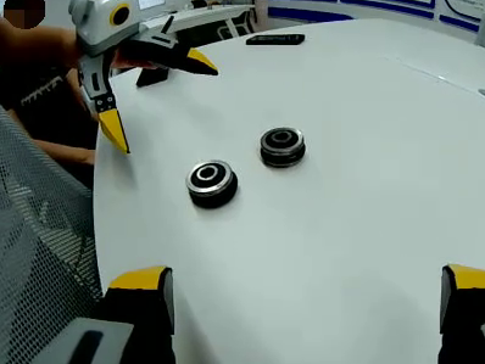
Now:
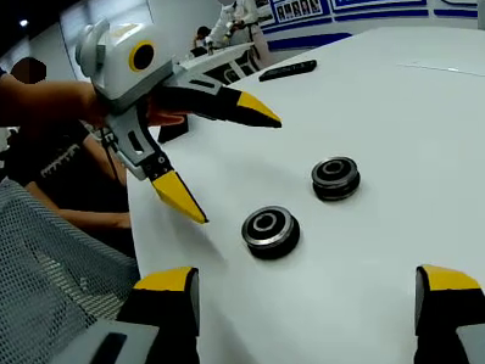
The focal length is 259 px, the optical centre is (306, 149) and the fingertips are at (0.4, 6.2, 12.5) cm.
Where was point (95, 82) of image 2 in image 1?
[79, 29]
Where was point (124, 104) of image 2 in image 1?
[98, 50]
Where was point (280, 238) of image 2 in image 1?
[217, 189]
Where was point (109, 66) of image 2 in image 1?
[93, 18]
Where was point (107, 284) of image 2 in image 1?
[63, 208]
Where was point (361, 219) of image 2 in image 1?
[300, 189]
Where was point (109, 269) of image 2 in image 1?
[67, 195]
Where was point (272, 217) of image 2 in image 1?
[214, 169]
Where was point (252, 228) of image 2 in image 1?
[195, 176]
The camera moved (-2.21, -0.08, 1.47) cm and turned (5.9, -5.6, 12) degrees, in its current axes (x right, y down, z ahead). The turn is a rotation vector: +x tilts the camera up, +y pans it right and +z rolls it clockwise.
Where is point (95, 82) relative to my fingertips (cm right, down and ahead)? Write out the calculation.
In image 1: (79, 29)
Lens distortion: too large to triangulate
Estimated depth: about 16.2 cm
Right of the camera: about -18.3 cm
Down from the camera: about -5.8 cm
Offset = (right, down, depth) - fingertips = (-18.3, -5.8, 16.2) - (0.4, 6.2, 12.5) = (-18.7, -12.0, 3.7) cm
Is that point where the fingertips would close? no
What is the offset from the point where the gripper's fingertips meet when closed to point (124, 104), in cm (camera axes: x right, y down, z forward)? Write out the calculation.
In image 1: (98, 50)
Lens distortion: too large to triangulate
Estimated depth: about 18.2 cm
Right of the camera: about -15.9 cm
Down from the camera: about -4.0 cm
Offset = (right, down, depth) - fingertips = (-15.9, -4.0, 18.2) - (0.4, 6.2, 12.5) = (-16.3, -10.2, 5.7) cm
Is that point where the fingertips would close? no
